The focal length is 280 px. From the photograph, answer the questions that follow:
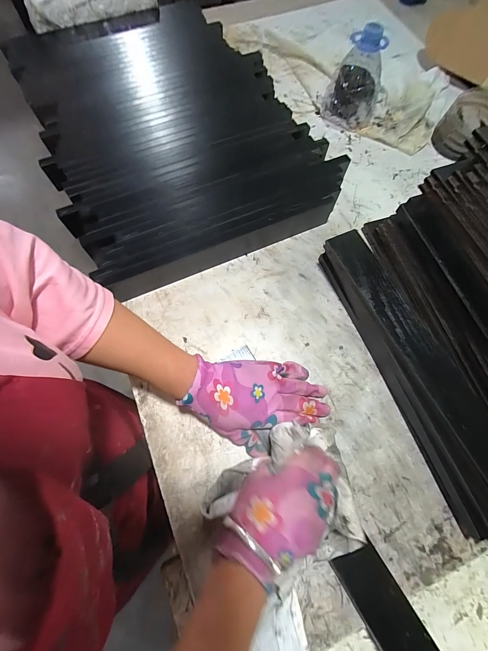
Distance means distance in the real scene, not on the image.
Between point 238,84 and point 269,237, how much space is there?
382mm

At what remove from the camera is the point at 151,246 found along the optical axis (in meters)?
0.410

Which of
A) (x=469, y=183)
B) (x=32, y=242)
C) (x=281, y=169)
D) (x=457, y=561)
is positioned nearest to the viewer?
(x=32, y=242)

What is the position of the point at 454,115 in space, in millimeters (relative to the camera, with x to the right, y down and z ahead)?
(398, -398, 535)

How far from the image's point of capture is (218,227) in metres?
0.413

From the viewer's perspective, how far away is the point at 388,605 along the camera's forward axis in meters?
0.302

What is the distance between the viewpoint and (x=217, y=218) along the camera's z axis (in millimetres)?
427

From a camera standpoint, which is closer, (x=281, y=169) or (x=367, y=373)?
(x=367, y=373)

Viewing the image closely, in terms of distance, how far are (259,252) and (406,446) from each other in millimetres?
348

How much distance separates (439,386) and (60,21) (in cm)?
99.4

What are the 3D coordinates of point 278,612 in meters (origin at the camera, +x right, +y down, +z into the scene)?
(0.036, 0.305, 0.301)

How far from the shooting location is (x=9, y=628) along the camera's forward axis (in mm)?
131

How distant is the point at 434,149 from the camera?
1.798 ft

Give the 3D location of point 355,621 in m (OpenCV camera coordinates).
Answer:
(0.121, 0.320, 0.305)

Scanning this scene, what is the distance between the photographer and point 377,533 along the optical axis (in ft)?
1.096

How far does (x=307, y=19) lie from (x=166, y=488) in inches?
42.07

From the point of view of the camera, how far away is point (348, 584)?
31.6 centimetres

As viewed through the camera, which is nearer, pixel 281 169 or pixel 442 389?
pixel 442 389

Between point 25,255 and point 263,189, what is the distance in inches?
13.27

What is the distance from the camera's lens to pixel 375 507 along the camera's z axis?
0.343 m

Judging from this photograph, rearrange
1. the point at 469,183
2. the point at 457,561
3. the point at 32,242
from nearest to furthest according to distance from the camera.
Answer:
the point at 32,242 < the point at 469,183 < the point at 457,561

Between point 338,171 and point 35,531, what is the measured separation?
548 mm
